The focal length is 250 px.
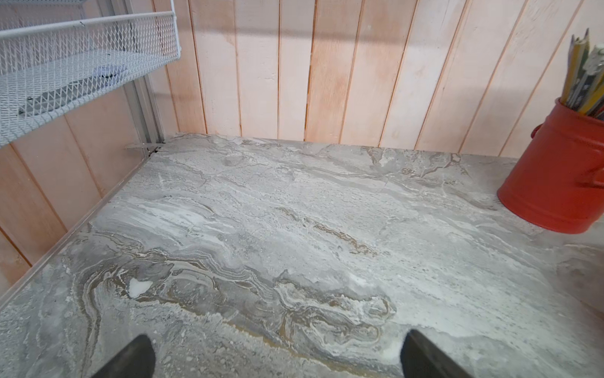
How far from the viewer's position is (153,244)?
25.3 centimetres

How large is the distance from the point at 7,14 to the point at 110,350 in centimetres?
30.0

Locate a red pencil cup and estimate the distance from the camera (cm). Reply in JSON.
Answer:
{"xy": [572, 172], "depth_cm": 29.1}

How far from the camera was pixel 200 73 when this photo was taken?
1.396ft

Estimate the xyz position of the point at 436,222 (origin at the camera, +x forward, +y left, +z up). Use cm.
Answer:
(31.7, -15.7, -3.9)

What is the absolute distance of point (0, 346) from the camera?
0.538ft

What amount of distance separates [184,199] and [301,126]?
0.808 ft

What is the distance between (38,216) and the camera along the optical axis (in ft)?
0.894

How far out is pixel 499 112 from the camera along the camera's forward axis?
0.458m

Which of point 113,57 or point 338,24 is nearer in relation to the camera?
point 113,57

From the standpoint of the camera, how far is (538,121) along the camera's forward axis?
0.465 meters

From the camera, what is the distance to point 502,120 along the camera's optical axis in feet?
1.522

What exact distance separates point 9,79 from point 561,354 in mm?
428

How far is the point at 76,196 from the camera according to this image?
0.322 meters

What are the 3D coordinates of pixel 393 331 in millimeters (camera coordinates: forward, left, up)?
(208, -72, -108)

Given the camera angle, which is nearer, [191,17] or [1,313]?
[1,313]

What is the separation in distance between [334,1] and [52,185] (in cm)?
44.3

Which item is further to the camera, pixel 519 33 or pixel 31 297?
pixel 519 33

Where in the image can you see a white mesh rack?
[21,73]
